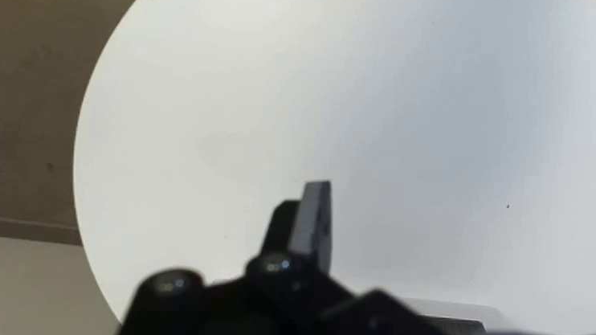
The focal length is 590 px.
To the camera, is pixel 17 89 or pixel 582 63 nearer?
pixel 582 63

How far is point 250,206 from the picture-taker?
0.968m

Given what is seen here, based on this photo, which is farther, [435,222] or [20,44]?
[20,44]

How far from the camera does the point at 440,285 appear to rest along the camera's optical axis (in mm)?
970

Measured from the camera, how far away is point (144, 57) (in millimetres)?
908

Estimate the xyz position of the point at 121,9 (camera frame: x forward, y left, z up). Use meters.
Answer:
(1.642, 0.468, 0.428)

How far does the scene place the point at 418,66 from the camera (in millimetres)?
855

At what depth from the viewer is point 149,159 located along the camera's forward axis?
0.962 m

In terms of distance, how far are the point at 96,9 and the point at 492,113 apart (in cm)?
119.5

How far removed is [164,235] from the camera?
0.994 metres

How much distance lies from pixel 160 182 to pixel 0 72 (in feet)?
3.347

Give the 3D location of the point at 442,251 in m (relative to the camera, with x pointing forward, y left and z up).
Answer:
(0.952, -0.237, -0.138)

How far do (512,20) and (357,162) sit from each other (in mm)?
316

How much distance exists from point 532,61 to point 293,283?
0.807 m

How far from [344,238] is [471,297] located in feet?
0.775

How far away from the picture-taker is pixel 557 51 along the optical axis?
2.648 feet

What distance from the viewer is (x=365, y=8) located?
0.836 metres

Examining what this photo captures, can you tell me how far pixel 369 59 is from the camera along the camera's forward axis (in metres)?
0.863

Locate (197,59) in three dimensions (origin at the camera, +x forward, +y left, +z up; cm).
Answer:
(89.8, 14.7, 16.2)

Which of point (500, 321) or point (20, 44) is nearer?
point (500, 321)

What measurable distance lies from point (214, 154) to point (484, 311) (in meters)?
0.513
